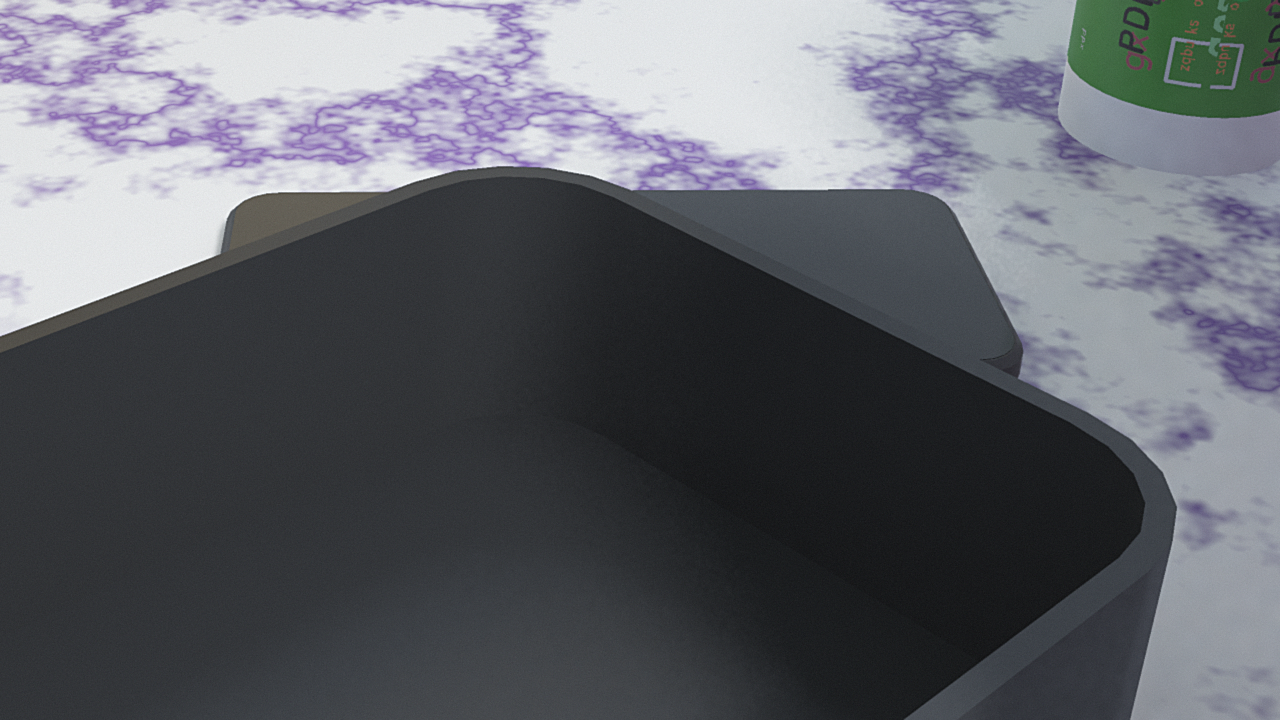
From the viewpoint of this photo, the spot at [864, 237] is 401 millimetres away.
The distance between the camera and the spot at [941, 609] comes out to 297 millimetres.
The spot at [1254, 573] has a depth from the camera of 322 millimetres.
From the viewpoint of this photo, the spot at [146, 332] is 286 millimetres away.
